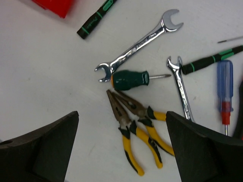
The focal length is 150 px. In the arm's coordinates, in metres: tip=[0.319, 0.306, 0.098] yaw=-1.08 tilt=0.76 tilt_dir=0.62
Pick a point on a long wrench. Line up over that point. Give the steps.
Long wrench: pixel (138, 41)
Going straight down, the gripper lands at: (129, 99)
Offset right in the image ≈ 0.016 m
Offset up in the image ≈ 0.097 m
Image right, in the arm's axes = (cos(yaw), sin(yaw)) = (cos(-1.08), sin(-1.08)) = (0.471, -0.882)
Image up, in the arm's axes = (-sin(yaw), cos(yaw)) = (0.882, 0.471)
Move = offset right × image right + offset up × image up = 0.016 × (0.471, -0.882) + 0.097 × (0.882, 0.471) = (0.093, 0.032) m
New position = tip + move = (0.319, 0.306) + (0.093, 0.032) = (0.412, 0.338) m
Length of the move = √(0.093² + 0.032²) = 0.098 m
Lined up to begin with (within 0.02 m)? 0.098 ≥ 0.02, so no
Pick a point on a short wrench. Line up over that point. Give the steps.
Short wrench: pixel (181, 93)
Going straight down, the gripper lands at: (129, 99)
Offset right in the image ≈ 0.088 m
Offset up in the image ≈ 0.011 m
Image right, in the arm's axes = (cos(yaw), sin(yaw)) = (cos(-1.08), sin(-1.08)) = (0.471, -0.882)
Image up, in the arm's axes = (-sin(yaw), cos(yaw)) = (0.882, 0.471)
Move = offset right × image right + offset up × image up = 0.088 × (0.471, -0.882) + 0.011 × (0.882, 0.471) = (0.051, -0.072) m
New position = tip + move = (0.319, 0.306) + (0.051, -0.072) = (0.370, 0.234) m
Length of the move = √(0.051² + (-0.072)²) = 0.088 m
Lined up to begin with (within 0.02 m)? 0.088 ≥ 0.02, so no
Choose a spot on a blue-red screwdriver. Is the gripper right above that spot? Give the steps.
Blue-red screwdriver: pixel (224, 83)
Going straight down, the gripper lands at: (129, 99)
Offset right in the image ≈ 0.153 m
Offset up in the image ≈ 0.027 m
Image right, in the arm's axes = (cos(yaw), sin(yaw)) = (cos(-1.08), sin(-1.08)) = (0.471, -0.882)
Image up, in the arm's axes = (-sin(yaw), cos(yaw)) = (0.882, 0.471)
Move = offset right × image right + offset up × image up = 0.153 × (0.471, -0.882) + 0.027 × (0.882, 0.471) = (0.096, -0.122) m
New position = tip + move = (0.319, 0.306) + (0.096, -0.122) = (0.415, 0.184) m
Length of the move = √(0.096² + (-0.122)²) = 0.155 m
Lined up (within 0.02 m)? 0.155 ≥ 0.02, so no
